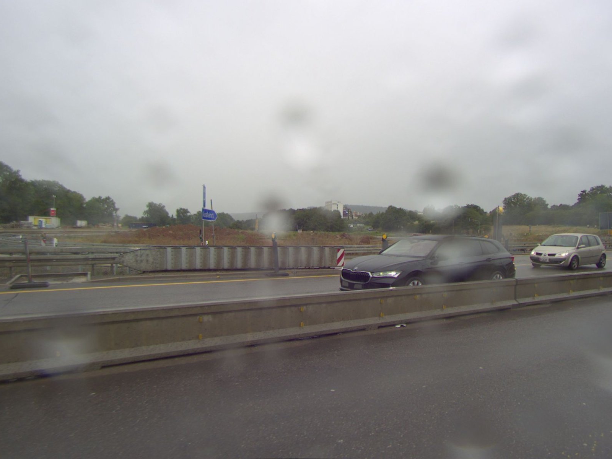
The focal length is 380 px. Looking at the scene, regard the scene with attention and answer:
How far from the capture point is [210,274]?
40.5 feet

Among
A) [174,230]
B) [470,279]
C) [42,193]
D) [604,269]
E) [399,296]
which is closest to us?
[399,296]

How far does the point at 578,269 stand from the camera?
9.81 meters

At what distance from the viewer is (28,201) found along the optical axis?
19.3m

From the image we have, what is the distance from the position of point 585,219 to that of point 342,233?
27.5 feet

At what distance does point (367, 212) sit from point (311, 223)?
7.66 feet

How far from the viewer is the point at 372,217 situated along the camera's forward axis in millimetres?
15578

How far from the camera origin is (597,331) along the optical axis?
386 inches

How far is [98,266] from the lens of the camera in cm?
1405

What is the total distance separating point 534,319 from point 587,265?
299 cm

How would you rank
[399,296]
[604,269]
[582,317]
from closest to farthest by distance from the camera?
[399,296] → [582,317] → [604,269]

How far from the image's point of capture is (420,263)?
6.75 metres

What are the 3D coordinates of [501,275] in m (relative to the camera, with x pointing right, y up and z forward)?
(4.04, -0.92, 7.88)

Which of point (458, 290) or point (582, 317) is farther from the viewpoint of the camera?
point (582, 317)

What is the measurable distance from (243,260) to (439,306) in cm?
892

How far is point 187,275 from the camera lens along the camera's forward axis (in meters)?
12.3

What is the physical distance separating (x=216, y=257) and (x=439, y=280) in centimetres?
919

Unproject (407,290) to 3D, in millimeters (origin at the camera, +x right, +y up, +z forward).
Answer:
(1699, -985, 6360)

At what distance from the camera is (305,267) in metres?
14.7

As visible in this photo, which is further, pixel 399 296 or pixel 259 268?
pixel 259 268

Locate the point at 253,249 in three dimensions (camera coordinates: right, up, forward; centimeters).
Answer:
(-203, -74, 1445)

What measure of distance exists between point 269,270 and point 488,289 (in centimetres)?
740

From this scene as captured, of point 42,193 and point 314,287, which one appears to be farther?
point 42,193
